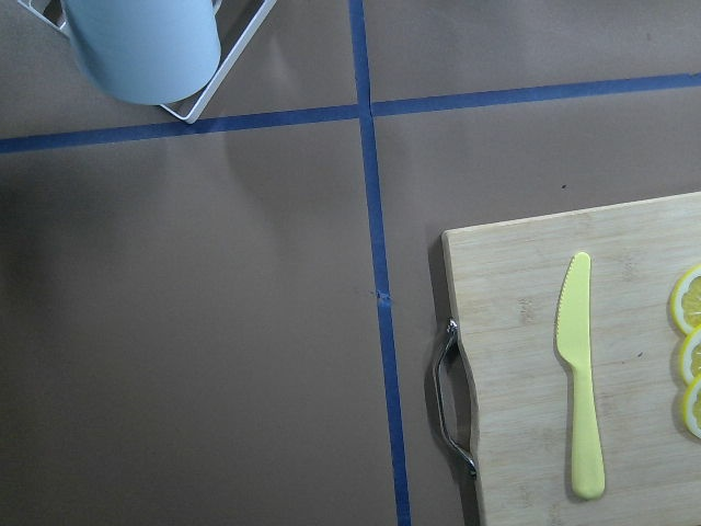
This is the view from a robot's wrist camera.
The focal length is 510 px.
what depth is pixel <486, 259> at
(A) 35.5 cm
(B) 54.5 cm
(A)
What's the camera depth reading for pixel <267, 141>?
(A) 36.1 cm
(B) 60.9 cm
(A)
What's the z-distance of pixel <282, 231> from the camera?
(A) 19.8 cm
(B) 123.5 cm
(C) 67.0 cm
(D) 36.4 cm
(D)
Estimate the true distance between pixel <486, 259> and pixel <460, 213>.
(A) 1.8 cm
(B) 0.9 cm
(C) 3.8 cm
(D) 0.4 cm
(C)
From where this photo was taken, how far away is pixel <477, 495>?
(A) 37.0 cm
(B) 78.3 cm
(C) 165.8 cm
(A)
